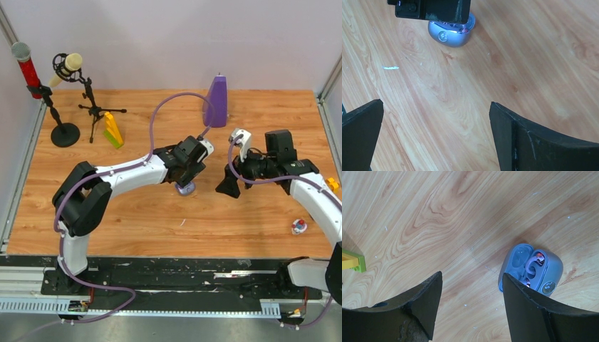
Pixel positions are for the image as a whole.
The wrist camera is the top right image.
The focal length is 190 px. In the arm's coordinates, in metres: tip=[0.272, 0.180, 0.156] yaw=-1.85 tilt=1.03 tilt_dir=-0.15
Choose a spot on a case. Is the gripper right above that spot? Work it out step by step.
Case: pixel (451, 34)
Spot straight below the gripper: (460, 107)
Error right in the picture ≈ -0.006 m
Error up in the picture ≈ 0.101 m
Picture right, in the arm's axes = (cos(yaw), sin(yaw)) = (cos(-1.85), sin(-1.85)) = (-0.276, -0.961)
Picture up, in the arm's axes = (-sin(yaw), cos(yaw)) = (0.961, -0.276)
Move = error right × picture right + error up × picture up = -0.006 × (-0.276, -0.961) + 0.101 × (0.961, -0.276) = (0.099, -0.022) m
Goal = tip + move = (0.272, 0.180) + (0.099, -0.022) = (0.371, 0.158) m
Length of the move = √(0.099² + (-0.022)²) = 0.101 m
Lined up (within 0.02 m)? 0.101 ≥ 0.02, so no
